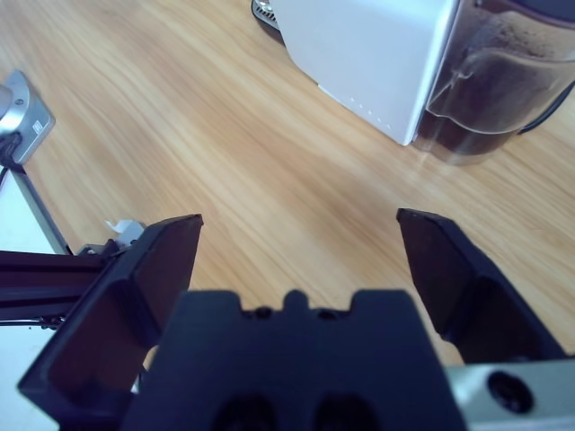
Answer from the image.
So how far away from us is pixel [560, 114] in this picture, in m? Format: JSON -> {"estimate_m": 0.241}
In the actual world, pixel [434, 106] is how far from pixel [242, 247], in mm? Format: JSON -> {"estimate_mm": 226}
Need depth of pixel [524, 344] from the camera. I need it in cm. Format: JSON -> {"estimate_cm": 6.1}
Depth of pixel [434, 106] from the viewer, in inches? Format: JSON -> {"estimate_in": 7.9}
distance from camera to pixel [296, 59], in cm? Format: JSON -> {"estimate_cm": 30.2}
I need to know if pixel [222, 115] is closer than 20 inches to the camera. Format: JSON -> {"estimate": true}
